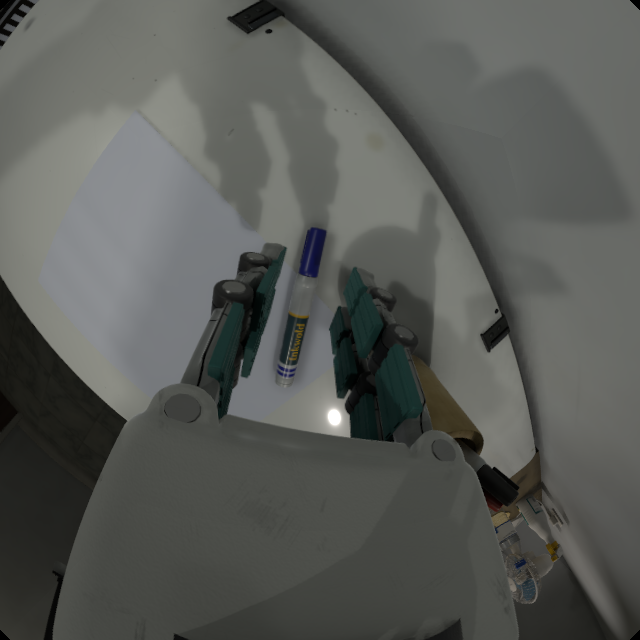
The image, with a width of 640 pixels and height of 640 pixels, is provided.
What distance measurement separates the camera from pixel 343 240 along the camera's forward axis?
0.207 m

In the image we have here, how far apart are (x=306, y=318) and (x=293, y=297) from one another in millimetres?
20

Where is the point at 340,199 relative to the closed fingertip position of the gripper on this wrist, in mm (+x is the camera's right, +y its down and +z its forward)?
(22, -86, 45)

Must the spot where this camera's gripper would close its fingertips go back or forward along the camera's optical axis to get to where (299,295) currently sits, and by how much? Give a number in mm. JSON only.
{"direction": "forward", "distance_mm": 55}

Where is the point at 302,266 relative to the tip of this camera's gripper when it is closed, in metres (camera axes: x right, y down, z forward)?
(-0.007, -0.033, 0.050)

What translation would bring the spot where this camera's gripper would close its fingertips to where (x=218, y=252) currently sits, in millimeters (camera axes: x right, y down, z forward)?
(-75, -46, 51)

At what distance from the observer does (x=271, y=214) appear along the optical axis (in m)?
0.193

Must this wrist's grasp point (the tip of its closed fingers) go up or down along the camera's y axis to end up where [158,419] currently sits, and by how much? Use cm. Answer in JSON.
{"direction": "down", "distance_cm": 2.6}

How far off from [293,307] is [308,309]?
1.2 cm

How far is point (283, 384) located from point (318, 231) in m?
0.134

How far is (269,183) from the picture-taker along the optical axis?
0.601 feet

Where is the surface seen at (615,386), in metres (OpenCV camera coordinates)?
(0.238, 0.054, 0.116)

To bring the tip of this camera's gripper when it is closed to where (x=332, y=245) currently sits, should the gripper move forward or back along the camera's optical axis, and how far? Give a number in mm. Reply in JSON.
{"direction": "forward", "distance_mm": 59}

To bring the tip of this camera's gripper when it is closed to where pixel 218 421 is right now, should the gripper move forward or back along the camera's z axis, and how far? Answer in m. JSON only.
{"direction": "back", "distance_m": 0.098}

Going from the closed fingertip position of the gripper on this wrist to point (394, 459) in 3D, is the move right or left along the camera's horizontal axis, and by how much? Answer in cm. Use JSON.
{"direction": "right", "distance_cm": 2.3}

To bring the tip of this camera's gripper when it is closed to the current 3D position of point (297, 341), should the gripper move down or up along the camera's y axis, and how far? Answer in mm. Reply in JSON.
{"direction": "down", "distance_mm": 25}

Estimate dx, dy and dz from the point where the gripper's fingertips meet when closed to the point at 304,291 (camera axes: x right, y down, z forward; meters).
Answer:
(-0.005, -0.014, 0.053)

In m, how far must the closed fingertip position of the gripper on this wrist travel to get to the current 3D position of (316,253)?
0.061

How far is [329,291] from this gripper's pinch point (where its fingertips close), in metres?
0.077

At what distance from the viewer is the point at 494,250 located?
209 mm
